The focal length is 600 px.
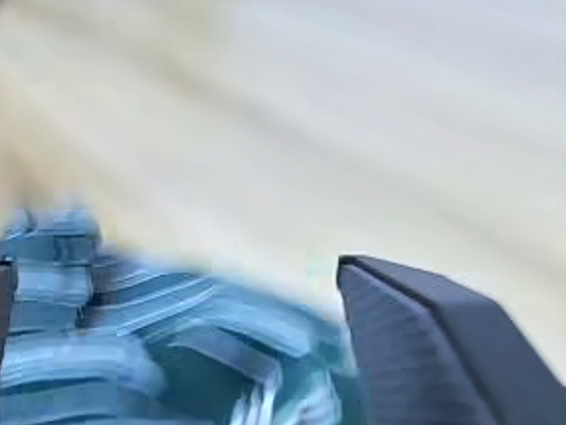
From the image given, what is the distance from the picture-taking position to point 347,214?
36.4 cm

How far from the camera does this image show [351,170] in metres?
0.405

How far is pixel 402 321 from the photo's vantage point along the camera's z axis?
3.16 inches

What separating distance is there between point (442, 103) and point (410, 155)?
8.7 centimetres

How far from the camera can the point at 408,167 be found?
1.341ft

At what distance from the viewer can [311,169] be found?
407 mm

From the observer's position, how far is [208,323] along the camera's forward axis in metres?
0.259

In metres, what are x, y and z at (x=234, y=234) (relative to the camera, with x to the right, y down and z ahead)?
(-0.028, 0.013, 0.342)

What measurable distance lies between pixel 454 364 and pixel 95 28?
26.06 inches

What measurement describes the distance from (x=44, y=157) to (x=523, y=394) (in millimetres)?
401

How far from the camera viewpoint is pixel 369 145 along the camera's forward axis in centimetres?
43.4

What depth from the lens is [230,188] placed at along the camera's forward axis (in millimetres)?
383

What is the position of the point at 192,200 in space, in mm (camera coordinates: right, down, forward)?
(-56, -7, 371)

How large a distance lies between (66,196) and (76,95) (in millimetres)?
165

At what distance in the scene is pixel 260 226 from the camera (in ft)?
1.151

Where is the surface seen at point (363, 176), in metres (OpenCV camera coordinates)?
(0.050, -0.023, 0.398)
